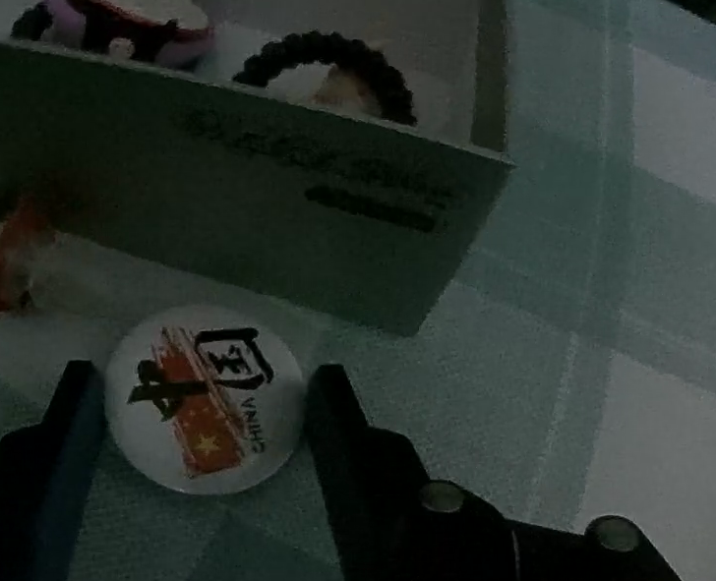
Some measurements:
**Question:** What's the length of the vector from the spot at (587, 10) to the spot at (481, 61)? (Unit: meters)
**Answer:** Estimated: 0.138 m.

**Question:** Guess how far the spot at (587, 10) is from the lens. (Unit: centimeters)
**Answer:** Close to 22.9 cm.

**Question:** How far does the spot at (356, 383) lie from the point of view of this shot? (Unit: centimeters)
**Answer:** Looks like 13.4 cm.

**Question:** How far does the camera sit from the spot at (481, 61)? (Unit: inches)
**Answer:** Its depth is about 5.2 in.

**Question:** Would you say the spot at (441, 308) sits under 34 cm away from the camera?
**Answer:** yes

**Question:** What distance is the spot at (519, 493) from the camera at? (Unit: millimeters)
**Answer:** 129 mm.

